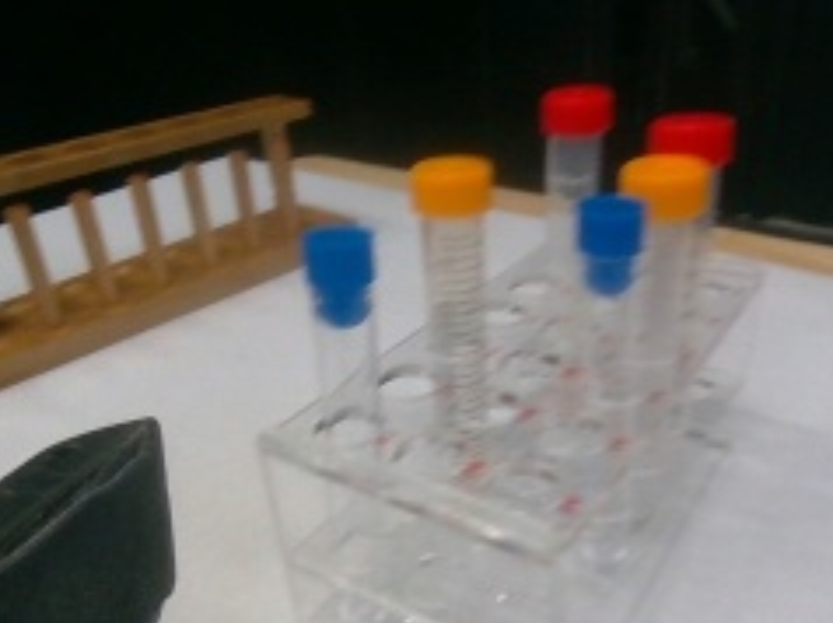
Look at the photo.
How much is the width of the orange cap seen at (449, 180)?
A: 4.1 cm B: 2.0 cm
B
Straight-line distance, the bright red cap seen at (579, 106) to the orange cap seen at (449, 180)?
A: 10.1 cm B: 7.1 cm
B
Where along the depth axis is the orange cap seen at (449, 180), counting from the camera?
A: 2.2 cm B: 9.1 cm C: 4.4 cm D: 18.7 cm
D
